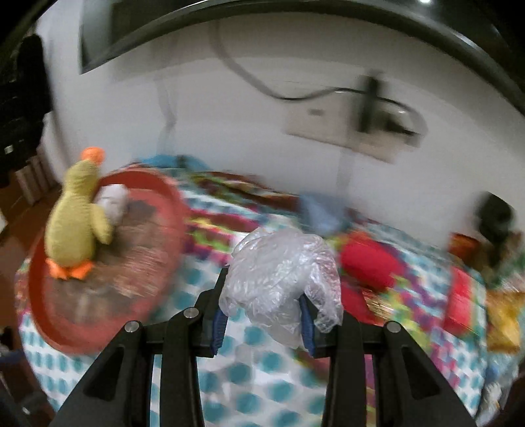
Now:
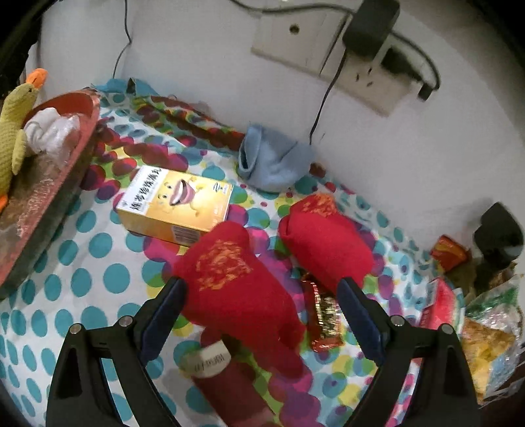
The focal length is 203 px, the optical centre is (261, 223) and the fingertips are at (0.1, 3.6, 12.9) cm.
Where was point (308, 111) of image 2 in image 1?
[335, 170]
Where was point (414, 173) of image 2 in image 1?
[418, 196]
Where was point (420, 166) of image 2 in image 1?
[421, 190]
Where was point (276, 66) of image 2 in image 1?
[307, 141]
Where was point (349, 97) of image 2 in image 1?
[362, 155]
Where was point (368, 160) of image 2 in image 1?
[384, 196]
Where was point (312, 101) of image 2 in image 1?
[337, 163]
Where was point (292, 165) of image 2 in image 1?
[333, 214]
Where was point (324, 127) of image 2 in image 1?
[348, 180]
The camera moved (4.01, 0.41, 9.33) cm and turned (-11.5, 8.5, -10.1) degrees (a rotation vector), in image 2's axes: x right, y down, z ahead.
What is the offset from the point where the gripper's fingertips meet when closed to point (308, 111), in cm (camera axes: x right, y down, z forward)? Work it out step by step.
Match in image 1: (335, 170)
Lens distortion: too large to triangulate
Depth by eye ≈ 20.3 cm
Right of the camera ≈ 5.3 cm
Down from the camera ≈ -12.8 cm
From the fingertips = (right, down, depth) − fingertips = (5.3, -12.8, 20.3) − (0.1, 3.6, 12.9) = (5.2, -16.4, 7.4) cm
Would the fingertips close on that exact spot? no
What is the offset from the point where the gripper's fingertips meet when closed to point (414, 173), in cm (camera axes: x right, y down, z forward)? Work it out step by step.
Match in image 1: (418, 196)
Lens distortion: too large to triangulate
Depth by eye ≈ 18.8 cm
Right of the camera ≈ 18.5 cm
Down from the camera ≈ -6.1 cm
From the fingertips = (right, down, depth) − fingertips = (18.5, -6.1, 18.8) − (0.1, 3.6, 12.9) = (18.4, -9.7, 5.9) cm
Would the fingertips close on that exact spot? no
